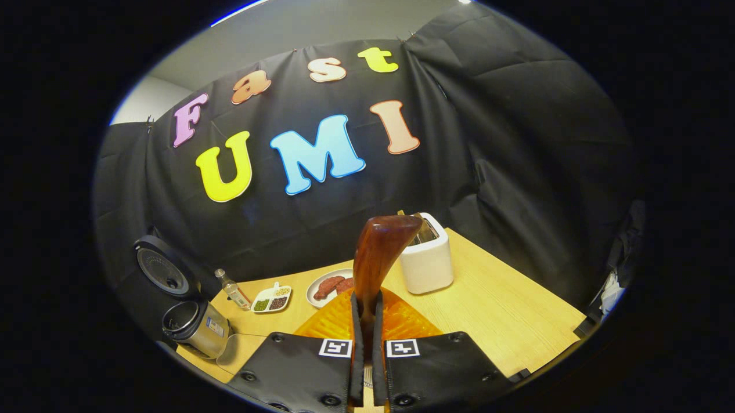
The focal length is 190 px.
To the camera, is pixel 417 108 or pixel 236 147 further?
pixel 417 108

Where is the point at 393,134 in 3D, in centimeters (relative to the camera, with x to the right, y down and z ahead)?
(12.5, -40.0, 85.1)

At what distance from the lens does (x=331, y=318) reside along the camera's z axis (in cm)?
8.9

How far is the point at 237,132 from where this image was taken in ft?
2.280

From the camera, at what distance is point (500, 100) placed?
20.78 inches

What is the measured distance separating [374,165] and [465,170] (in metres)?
0.472

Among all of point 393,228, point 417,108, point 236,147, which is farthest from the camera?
point 417,108

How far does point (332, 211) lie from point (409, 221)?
2.491 ft

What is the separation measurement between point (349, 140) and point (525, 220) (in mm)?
896

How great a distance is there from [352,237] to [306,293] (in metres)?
0.395

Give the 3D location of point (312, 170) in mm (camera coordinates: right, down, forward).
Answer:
(-246, -181, 800)

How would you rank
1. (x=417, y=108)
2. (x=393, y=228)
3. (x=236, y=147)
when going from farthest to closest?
(x=417, y=108)
(x=236, y=147)
(x=393, y=228)

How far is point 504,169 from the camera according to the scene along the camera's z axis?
0.677 metres

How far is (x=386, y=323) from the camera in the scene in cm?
8.6

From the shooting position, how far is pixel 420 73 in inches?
32.31

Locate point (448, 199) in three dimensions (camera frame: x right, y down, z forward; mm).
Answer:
(414, -40, 902)

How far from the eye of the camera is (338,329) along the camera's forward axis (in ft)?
0.258

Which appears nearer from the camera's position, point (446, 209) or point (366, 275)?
point (366, 275)

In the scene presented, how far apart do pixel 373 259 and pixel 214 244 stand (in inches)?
38.92

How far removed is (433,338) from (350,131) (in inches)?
35.35

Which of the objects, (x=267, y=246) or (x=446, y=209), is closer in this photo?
(x=267, y=246)

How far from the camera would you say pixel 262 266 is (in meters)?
0.789

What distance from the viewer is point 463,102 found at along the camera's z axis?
2.383 feet
